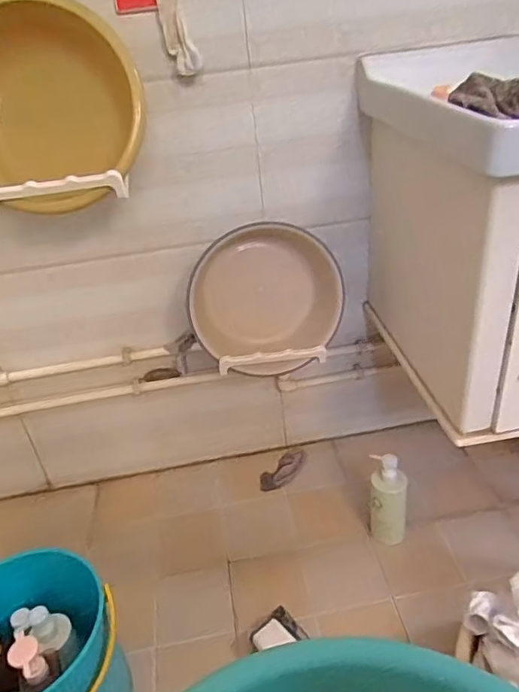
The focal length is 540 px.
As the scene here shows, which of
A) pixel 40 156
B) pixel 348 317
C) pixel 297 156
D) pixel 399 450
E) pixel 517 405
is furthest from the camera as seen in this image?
pixel 399 450

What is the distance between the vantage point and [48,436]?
1.29 m

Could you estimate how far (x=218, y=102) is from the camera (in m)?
0.94

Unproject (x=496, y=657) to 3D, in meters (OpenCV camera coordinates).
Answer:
(0.337, 0.445, 0.769)

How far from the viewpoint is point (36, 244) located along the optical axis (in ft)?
3.41

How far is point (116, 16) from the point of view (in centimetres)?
85.4

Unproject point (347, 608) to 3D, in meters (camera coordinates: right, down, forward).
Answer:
(0.166, 0.497, 1.022)

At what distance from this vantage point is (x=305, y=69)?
3.087ft

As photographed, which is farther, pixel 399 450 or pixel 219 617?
pixel 399 450

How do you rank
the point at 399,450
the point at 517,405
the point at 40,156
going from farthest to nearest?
1. the point at 399,450
2. the point at 40,156
3. the point at 517,405

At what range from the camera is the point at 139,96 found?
31.49 inches

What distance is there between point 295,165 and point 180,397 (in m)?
0.60

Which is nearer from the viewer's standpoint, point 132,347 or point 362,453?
point 132,347

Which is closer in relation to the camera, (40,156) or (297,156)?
(40,156)

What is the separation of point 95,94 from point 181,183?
8.12 inches

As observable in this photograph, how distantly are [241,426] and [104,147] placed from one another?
714 mm

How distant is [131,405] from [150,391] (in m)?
0.09

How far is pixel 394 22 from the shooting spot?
0.94 m

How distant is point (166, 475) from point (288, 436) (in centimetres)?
32.3

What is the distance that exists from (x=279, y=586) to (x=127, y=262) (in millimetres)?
722

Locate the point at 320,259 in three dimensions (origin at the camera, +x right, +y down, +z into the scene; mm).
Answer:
(123, -173, 1080)

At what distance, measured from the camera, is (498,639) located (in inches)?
30.29

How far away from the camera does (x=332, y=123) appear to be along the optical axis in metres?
0.99
